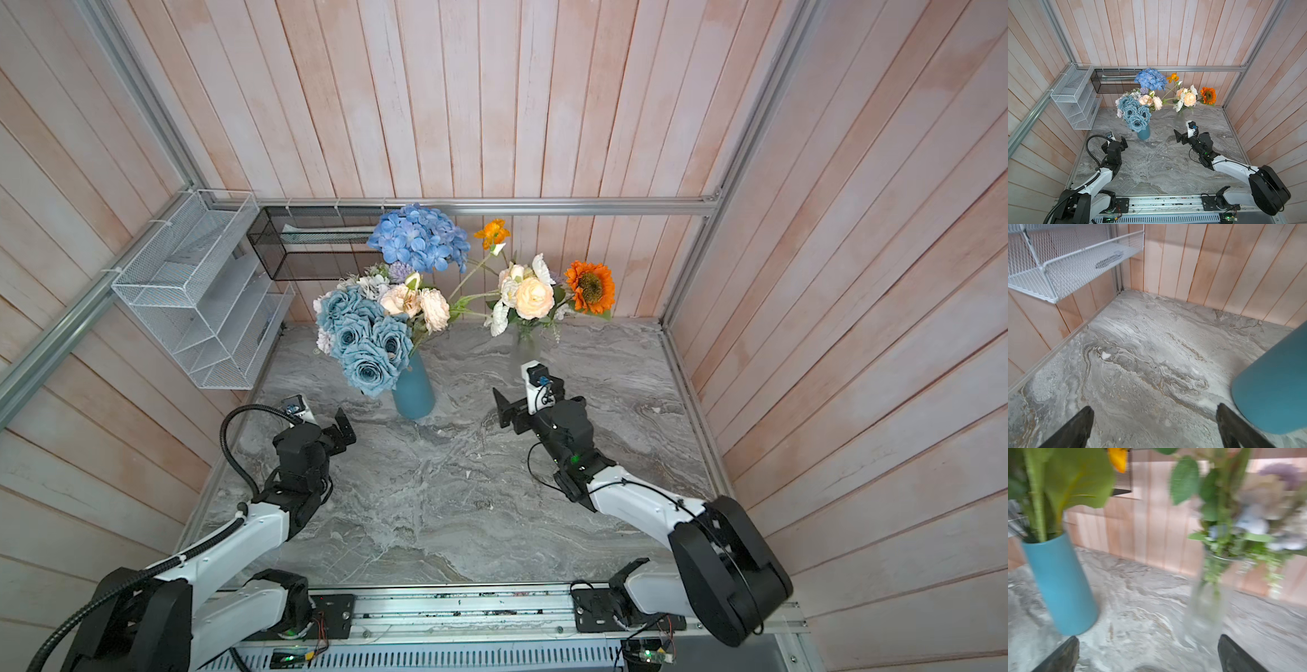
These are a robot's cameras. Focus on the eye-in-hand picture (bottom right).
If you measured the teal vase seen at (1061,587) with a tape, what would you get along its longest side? 0.206 meters
